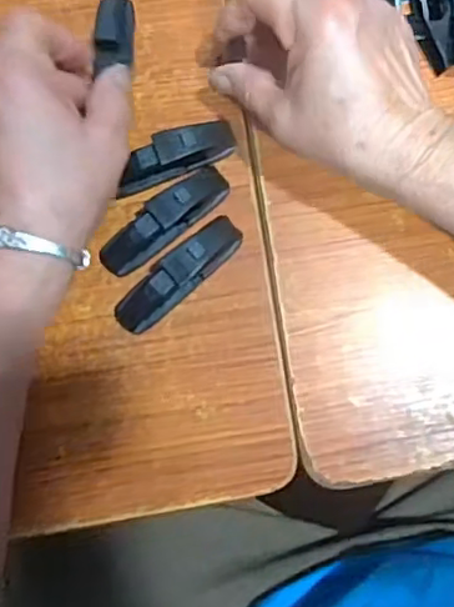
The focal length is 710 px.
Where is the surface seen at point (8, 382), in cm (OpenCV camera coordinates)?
(-9.2, 3.2, 32.2)

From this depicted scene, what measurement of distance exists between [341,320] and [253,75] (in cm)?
13.5

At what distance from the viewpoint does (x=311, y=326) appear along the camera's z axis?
14.88 inches

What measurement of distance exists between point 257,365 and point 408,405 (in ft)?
0.265

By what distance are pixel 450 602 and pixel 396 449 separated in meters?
0.072

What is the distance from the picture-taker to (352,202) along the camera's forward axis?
0.384 m

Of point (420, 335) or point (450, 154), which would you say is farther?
point (420, 335)

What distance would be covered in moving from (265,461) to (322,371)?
0.174ft

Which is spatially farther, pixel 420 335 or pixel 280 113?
pixel 420 335

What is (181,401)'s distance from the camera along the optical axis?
0.381m

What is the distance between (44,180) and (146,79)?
0.117 m

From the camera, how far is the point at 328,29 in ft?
0.981

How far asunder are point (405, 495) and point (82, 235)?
310mm

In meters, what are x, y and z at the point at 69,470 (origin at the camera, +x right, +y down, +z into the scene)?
(-0.077, 0.081, 0.380)

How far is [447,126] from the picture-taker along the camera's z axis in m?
0.312

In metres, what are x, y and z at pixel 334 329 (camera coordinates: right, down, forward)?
(0.057, 0.013, 0.377)

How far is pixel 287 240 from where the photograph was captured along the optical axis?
383 mm

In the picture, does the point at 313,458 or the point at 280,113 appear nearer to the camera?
the point at 280,113

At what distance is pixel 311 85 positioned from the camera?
311 millimetres

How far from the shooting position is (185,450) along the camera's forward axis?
37.9cm

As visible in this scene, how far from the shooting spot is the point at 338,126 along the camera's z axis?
0.313 meters
